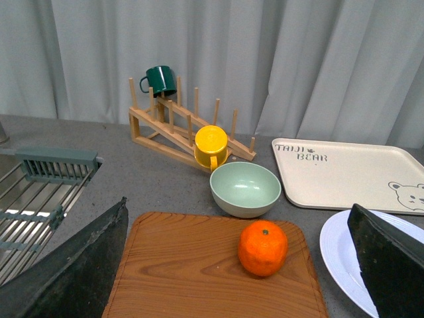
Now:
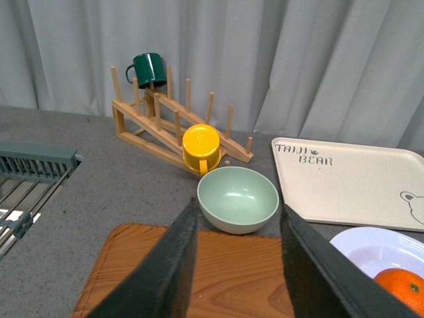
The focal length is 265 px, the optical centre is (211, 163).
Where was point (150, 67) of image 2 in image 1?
[161, 78]
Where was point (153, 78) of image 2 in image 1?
[164, 88]
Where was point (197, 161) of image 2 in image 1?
[208, 158]
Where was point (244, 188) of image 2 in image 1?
[250, 180]
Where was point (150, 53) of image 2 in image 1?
[161, 66]
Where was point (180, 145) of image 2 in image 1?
[191, 145]
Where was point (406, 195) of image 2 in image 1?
[393, 185]
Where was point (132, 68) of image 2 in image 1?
[145, 79]
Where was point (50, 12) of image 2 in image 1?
[73, 32]
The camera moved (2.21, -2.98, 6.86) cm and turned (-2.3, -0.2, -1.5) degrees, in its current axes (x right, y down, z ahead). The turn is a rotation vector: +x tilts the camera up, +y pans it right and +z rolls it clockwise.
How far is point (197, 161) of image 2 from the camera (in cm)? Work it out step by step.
Match in image 1: (208, 158)
Lens distortion: small
Without the rotation = (208, 158) rotated by (2.3, 0.2, 1.5) degrees = (209, 147)
Disparity in y = 147 - 161 = -14 px
Pixels from centre = 147 - 163 = -16 px
Depth = (focal length × move down - pixels from centre × move ahead) / disparity = (265 × (-2.98) - (-16) × 6.86) / (-14) = (-789.7 - (-109.76)) / (-14) = -679.94 / (-14) = 48.6 cm
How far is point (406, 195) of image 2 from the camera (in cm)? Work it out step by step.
Match in image 1: (393, 185)
Lens distortion: small
Without the rotation = (393, 185) rotated by (2.3, 0.2, 1.5) degrees = (393, 179)
Disparity in y = 179 - 195 = -16 px
Pixels from centre = 179 - 163 = 16 px
Depth = (focal length × move down - pixels from centre × move ahead) / disparity = (265 × (-2.98) - 16 × 6.86) / (-16) = (-789.7 - 109.76) / (-16) = -899.46 / (-16) = 56.2 cm
